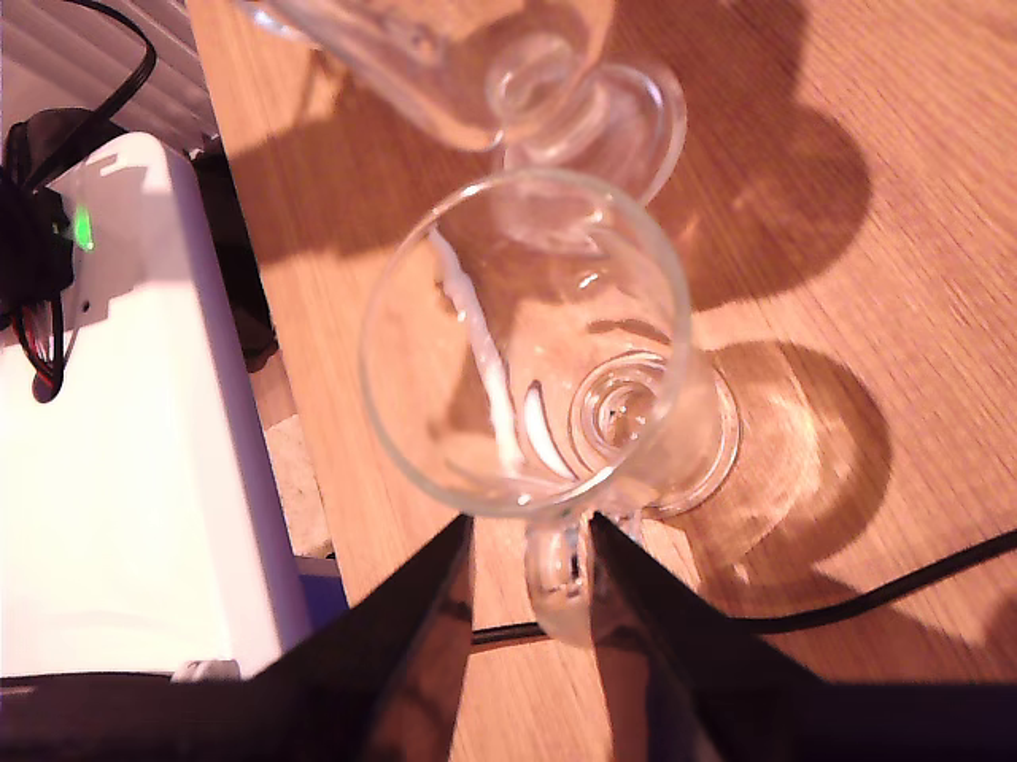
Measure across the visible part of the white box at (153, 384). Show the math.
True size: about 24.2 cm
Edge pixels: (152, 137), (155, 672)
Size in pixels = sqrt((155 - 152)^2 + (672 - 137)^2) = 535 px
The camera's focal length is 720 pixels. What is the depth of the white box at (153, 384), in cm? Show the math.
Depth = focal length * true size / size in pixels = 720 * 24.2 / 535 = 32.6 cm
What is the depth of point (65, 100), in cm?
90.0
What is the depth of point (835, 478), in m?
0.204
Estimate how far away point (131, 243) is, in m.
0.333
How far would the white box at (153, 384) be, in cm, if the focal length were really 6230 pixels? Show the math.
Depth = focal length * true size / size in pixels = 6230 * 24.2 / 535 = 281.8 cm
